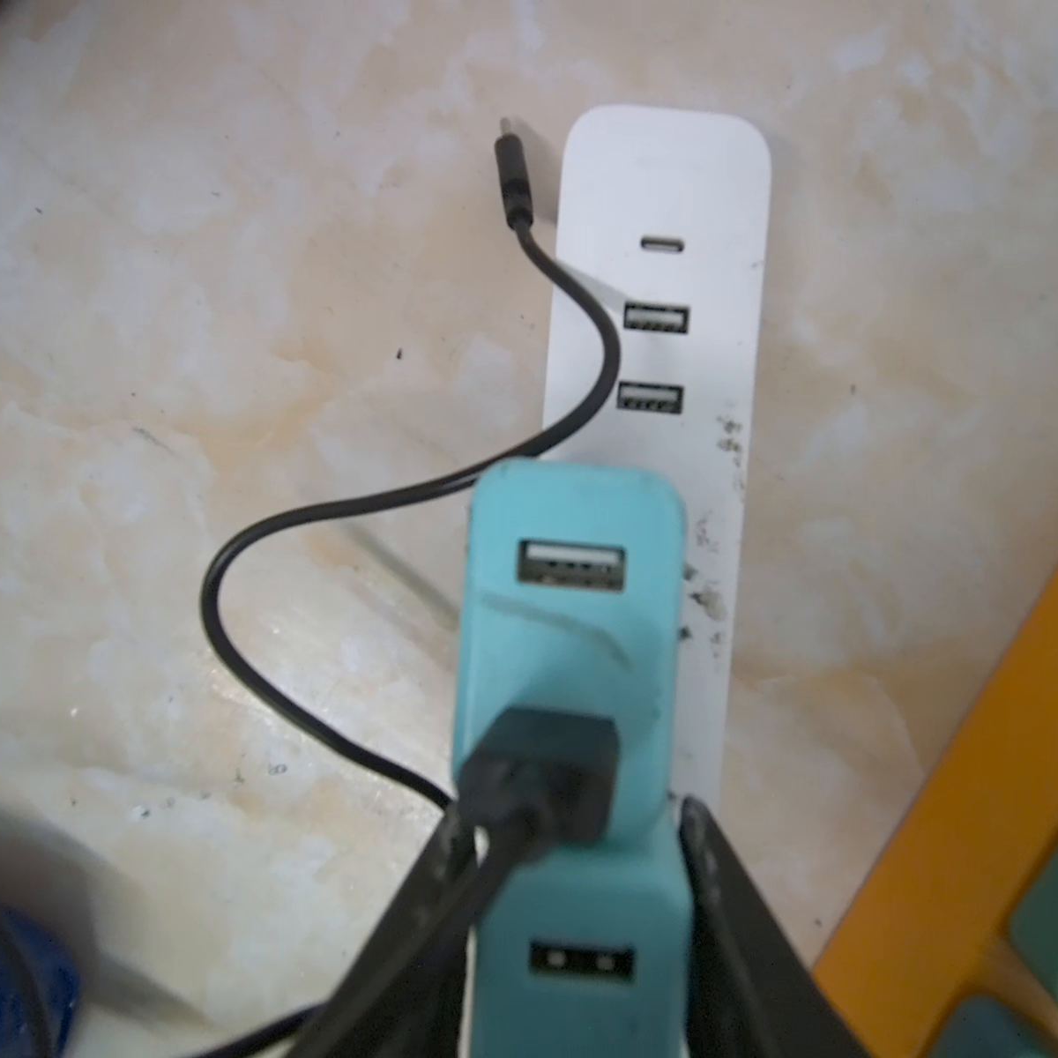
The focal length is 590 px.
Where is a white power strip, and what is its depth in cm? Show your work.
Position in the image: (663, 183)
Endpoints: (561, 446), (748, 462)
Size in the image = √((748 − 561)² + (462 − 446)²) = 188 px
Physical size ≈ 4.4 cm
Distance = focal length × physical size / size in the image = 590 × 4.4 / 188 = 13.8 cm
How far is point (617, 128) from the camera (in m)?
0.136
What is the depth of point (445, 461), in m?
0.138
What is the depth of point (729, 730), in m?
0.141
